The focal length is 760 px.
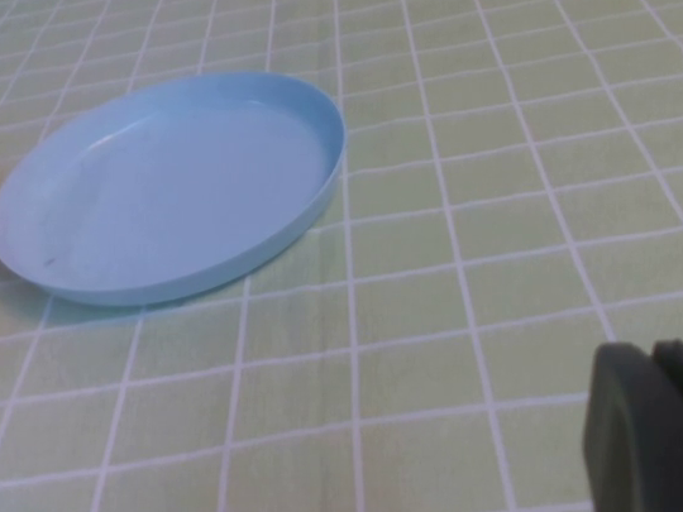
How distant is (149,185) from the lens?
0.407m

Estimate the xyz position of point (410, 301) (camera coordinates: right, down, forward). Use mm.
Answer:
(29, 19, 318)

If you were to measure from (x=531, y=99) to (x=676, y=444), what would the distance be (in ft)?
1.175

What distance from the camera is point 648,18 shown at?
46.8 centimetres

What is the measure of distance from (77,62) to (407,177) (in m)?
0.285

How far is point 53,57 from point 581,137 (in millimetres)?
375

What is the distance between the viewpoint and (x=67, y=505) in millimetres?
269

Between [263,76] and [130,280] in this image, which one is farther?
[263,76]

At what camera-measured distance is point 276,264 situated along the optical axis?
1.136 ft

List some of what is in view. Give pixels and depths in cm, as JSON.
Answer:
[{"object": "light blue plate", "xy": [172, 194], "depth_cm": 39.8}]

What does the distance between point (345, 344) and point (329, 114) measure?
15.3 cm

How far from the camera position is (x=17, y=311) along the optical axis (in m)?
0.347

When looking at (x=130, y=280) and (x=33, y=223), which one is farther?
(x=33, y=223)

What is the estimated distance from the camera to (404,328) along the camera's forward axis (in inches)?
12.12

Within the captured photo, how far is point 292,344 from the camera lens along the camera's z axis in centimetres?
31.0

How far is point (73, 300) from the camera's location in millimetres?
337

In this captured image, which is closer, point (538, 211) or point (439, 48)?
point (538, 211)

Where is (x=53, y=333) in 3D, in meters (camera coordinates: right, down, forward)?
(-0.124, 0.033, 0.333)
